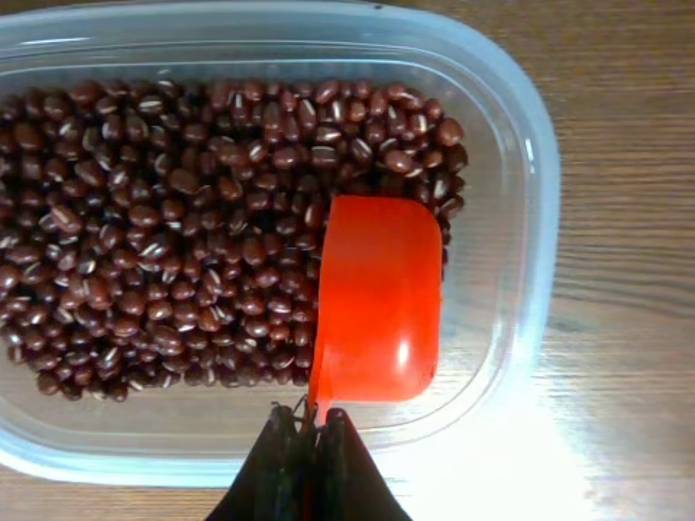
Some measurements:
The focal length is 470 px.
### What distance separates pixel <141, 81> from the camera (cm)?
12.2

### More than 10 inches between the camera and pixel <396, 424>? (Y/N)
N

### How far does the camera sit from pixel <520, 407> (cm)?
21.1

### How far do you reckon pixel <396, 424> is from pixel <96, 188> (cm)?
15.5

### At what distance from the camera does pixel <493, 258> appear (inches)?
7.5

